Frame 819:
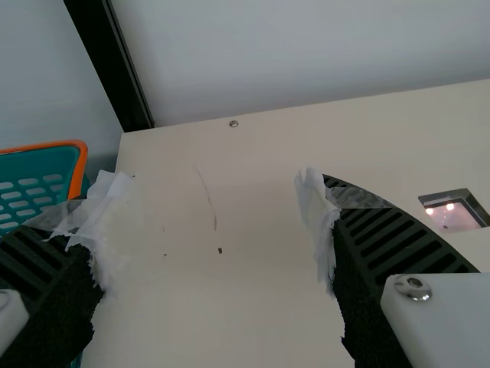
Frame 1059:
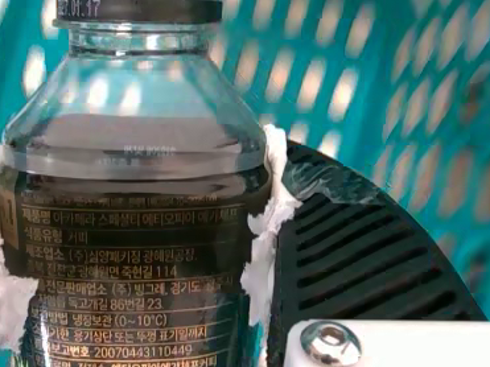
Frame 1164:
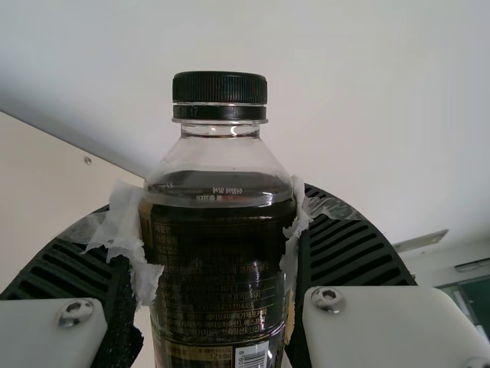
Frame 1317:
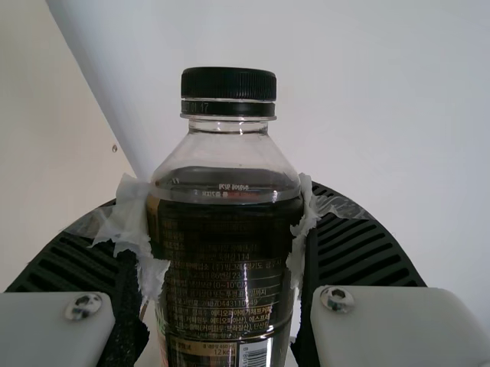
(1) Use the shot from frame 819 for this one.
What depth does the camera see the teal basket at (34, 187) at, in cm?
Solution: Its depth is about 39.1cm.
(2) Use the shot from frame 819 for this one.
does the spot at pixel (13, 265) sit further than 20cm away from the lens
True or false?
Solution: False
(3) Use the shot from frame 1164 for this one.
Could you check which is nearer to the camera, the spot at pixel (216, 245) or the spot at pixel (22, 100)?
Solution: The spot at pixel (216, 245) is nearer.
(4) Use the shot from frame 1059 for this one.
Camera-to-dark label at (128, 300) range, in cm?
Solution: Close to 9.4cm.
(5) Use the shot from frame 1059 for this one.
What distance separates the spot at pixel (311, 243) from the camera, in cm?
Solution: I'd say 10.0cm.
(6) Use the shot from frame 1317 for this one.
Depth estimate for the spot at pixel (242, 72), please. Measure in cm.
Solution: I'd say 9.7cm.
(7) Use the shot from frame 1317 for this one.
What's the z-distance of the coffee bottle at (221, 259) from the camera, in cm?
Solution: Looks like 9.2cm.
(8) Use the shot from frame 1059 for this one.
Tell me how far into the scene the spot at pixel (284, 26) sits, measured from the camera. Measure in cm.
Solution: 26.9cm.
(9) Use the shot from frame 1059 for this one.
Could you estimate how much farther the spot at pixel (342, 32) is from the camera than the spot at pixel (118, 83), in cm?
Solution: by 17.6cm
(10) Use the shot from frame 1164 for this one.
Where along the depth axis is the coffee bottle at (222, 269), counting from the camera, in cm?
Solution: Looks like 9.3cm.
